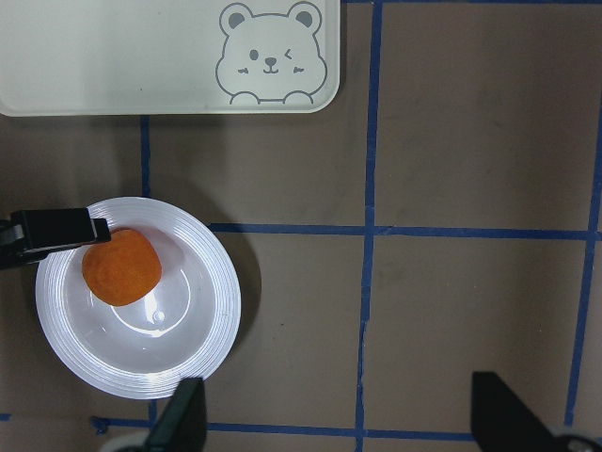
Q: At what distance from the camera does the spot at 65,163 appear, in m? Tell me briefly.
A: The depth is 0.480 m.
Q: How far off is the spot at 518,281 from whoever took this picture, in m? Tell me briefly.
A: About 0.479 m from the camera.
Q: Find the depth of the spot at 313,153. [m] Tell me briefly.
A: It's about 0.468 m away.
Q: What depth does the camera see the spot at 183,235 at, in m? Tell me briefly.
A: Around 0.459 m.
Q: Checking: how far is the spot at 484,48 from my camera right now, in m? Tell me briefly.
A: Its depth is about 0.445 m.
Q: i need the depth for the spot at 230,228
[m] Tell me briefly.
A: Depth: 0.484 m.
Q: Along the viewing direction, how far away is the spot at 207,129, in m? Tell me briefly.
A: It's roughly 0.469 m from the lens.
